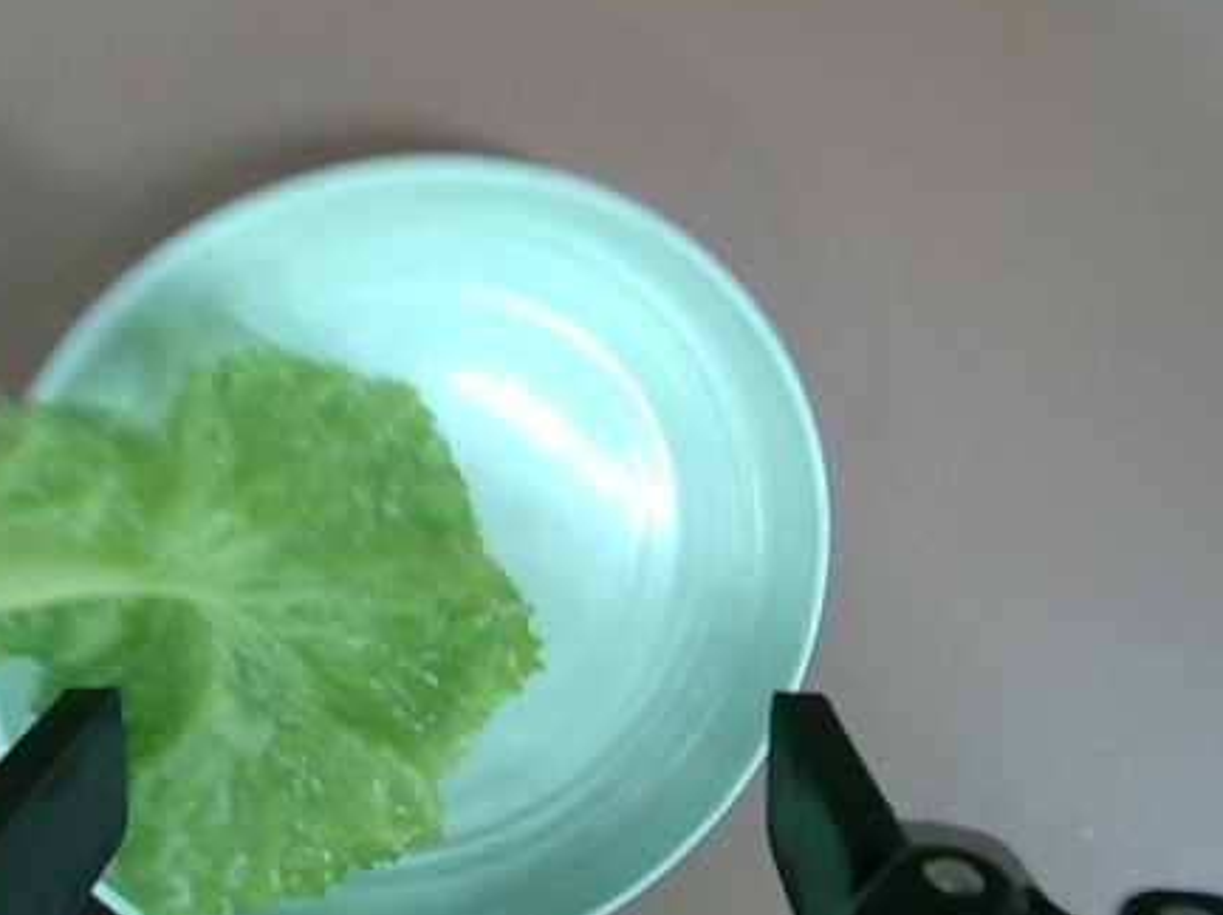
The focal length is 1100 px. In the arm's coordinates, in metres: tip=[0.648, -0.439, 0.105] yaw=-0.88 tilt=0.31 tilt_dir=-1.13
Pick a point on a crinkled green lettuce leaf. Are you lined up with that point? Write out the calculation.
Crinkled green lettuce leaf: pixel (266, 625)
Going straight down, the gripper lands at: (352, 552)
Gap right in the image ≈ -0.020 m
Gap up in the image ≈ -0.012 m
Image right, in the arm's axes = (cos(yaw), sin(yaw)) = (cos(-0.88), sin(-0.88)) = (0.637, -0.771)
Image up, in the arm's axes = (-sin(yaw), cos(yaw)) = (0.771, 0.637)
Move = gap right × image right + gap up × image up = -0.020 × (0.637, -0.771) + (-0.012) × (0.771, 0.637) = (-0.022, 0.008) m
Goal = tip + move = (0.648, -0.439) + (-0.022, 0.008) = (0.626, -0.431) m
Distance to move = √((-0.022)² + 0.008²) = 0.023 m
Lined up (within 0.02 m)? 0.023 ≥ 0.02, so no
